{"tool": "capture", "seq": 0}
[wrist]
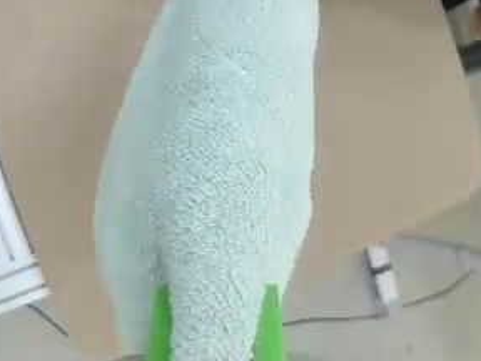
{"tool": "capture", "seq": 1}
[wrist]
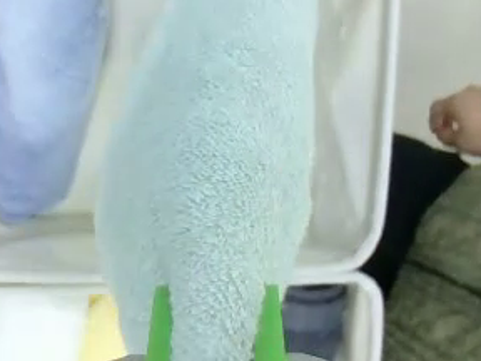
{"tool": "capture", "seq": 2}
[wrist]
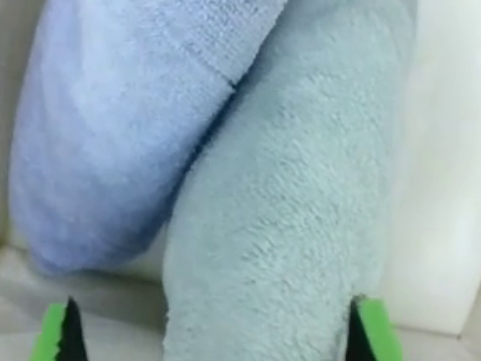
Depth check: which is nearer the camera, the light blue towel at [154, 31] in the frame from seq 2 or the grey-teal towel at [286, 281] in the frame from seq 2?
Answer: grey-teal towel
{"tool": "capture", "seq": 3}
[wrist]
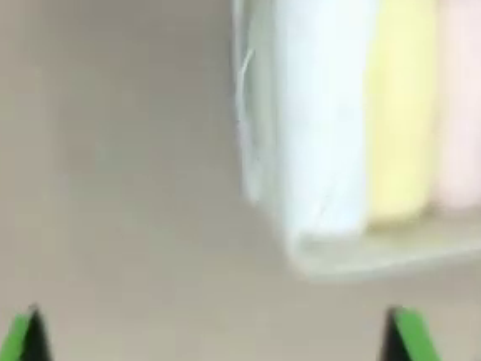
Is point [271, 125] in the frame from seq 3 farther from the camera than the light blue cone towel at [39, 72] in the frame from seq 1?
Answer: yes
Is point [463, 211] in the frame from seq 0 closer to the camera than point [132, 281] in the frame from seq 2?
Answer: no
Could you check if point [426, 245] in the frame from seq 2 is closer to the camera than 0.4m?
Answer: yes
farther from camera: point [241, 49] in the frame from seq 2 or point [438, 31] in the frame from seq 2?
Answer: point [438, 31] in the frame from seq 2
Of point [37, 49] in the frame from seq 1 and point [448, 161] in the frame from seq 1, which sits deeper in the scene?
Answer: point [448, 161] in the frame from seq 1
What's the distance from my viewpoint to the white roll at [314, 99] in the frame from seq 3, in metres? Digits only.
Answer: 0.379
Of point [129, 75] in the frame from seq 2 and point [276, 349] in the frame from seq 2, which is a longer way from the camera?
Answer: point [129, 75] in the frame from seq 2
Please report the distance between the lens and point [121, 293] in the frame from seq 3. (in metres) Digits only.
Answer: 0.544
